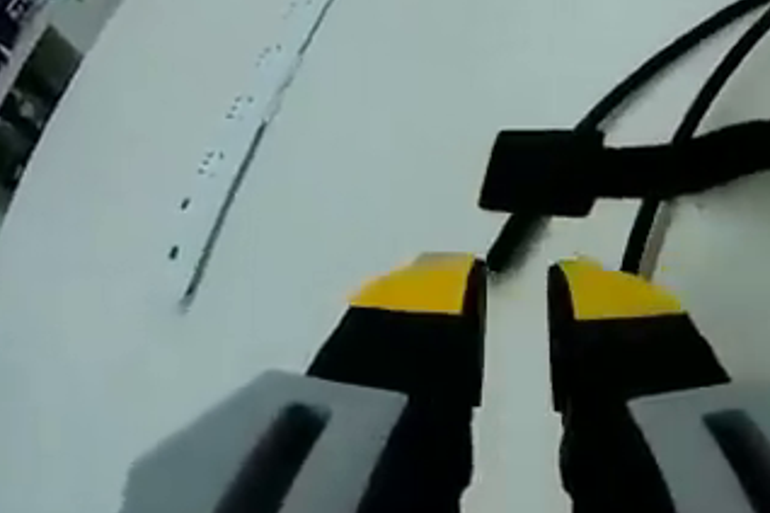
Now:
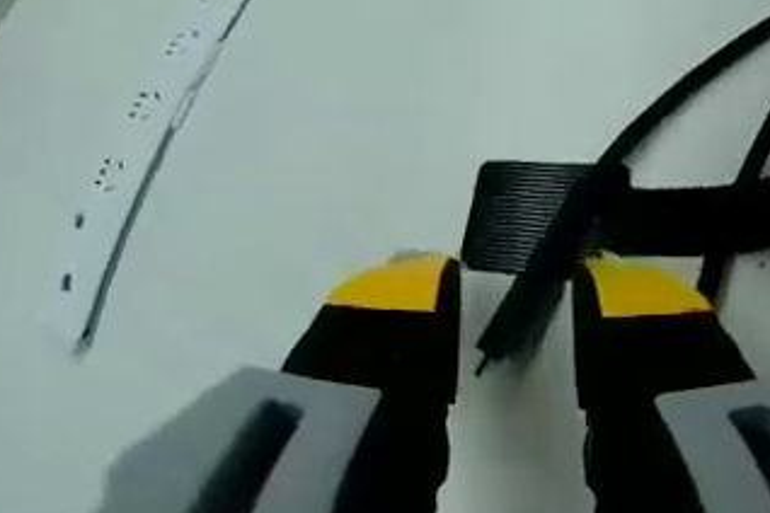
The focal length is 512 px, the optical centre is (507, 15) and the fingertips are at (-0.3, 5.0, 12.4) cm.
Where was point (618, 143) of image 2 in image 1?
[594, 112]
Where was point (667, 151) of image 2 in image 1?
[632, 118]
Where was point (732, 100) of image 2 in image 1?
[687, 75]
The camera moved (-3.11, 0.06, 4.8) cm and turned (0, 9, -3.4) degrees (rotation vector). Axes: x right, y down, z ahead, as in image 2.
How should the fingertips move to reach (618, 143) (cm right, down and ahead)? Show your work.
In image 1: (594, 112)
Lens distortion: small
With the camera's turn undone = (594, 112) rotated by (0, -9, 3.4) degrees = (507, 113)
Disparity in x = 507 - 618 = -111 px
Pixels from centre = 507 - 507 = 0 px
Depth = (focal length * move right - pixels from centre * move ahead) / disparity = (512 * (-3.11) - 0 * 4.8) / (-111) = (-1592.32 - 0) / (-111) = -1592.32 / (-111) = 14.3 cm
Right of the camera ≈ 3.2 cm
Down from the camera ≈ 3.7 cm
Offset = (right, down, depth) - fingertips = (3.2, 3.7, 14.3) - (-0.3, 5.0, 12.4) = (3.5, -1.3, 1.9) cm
If I closed now, would that point be between the fingertips? no
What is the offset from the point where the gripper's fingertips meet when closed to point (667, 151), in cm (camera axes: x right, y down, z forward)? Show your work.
In image 1: (632, 118)
Lens distortion: small
With the camera's turn undone = (632, 118) rotated by (0, -9, 3.4) degrees = (543, 120)
Disparity in x = 543 - 667 = -124 px
Pixels from centre = 543 - 507 = 36 px
Depth = (focal length * move right - pixels from centre * move ahead) / disparity = (512 * (-3.11) - 36 * 4.8) / (-124) = (-1592.32 - 172.8) / (-124) = -1765.12 / (-124) = 14.2 cm
Right of the camera ≈ 4.7 cm
Down from the camera ≈ 4.0 cm
Offset = (right, down, depth) - fingertips = (4.7, 4.0, 14.2) - (-0.3, 5.0, 12.4) = (5.0, -1.0, 1.8) cm
If I closed now, would that point be between the fingertips? no
